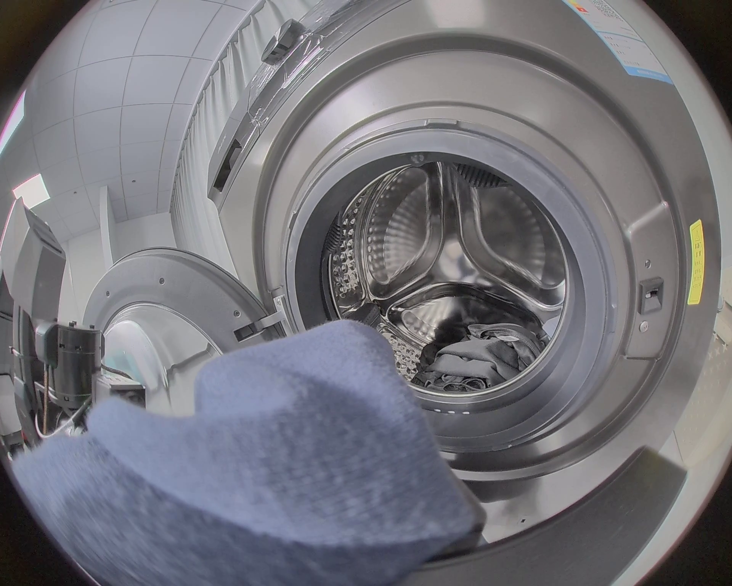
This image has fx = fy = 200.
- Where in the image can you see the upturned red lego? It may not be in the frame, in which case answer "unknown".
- unknown
